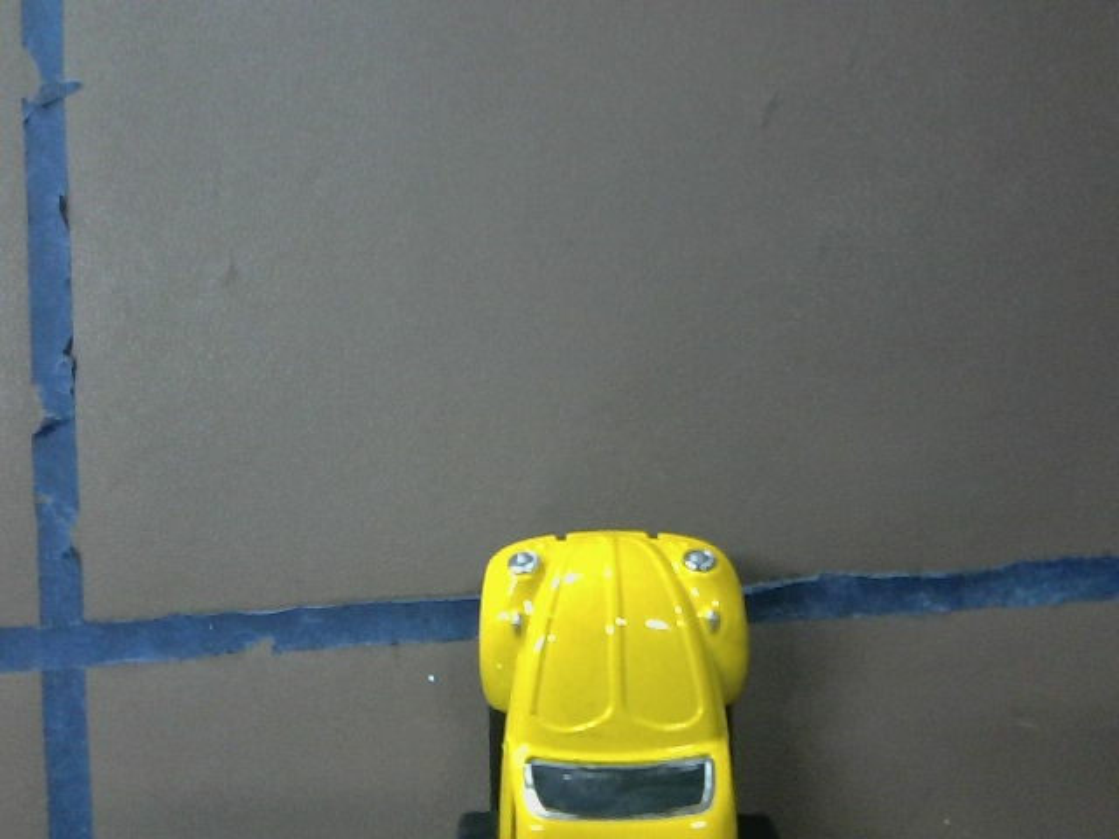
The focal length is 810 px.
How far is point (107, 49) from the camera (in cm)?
18.6
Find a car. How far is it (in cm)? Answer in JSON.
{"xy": [616, 654], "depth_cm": 12.5}
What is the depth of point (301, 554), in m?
0.177
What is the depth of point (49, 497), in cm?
18.0
